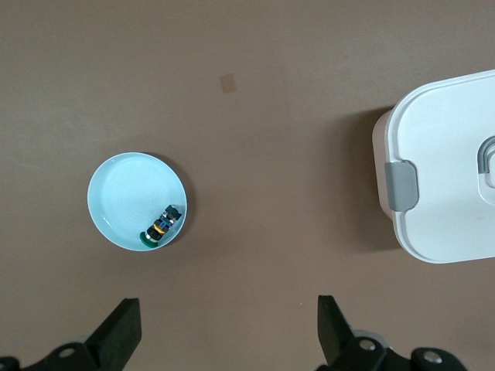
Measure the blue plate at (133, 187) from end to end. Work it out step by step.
Actual span ≈ 18.7 cm
Opposite edges: (100, 165), (173, 237)
Span in the image = √((173 - 100)² + (237 - 165)²) = 103 px
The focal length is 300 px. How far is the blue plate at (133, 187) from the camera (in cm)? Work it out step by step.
Depth = focal length × actual span / span in the image = 300 × 18.7 / 103 = 54.5 cm
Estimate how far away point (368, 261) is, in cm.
56.4
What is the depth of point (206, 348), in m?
0.618
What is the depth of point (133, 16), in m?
0.507
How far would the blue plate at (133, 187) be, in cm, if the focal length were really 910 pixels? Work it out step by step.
Depth = focal length × actual span / span in the image = 910 × 18.7 / 103 = 165.2 cm
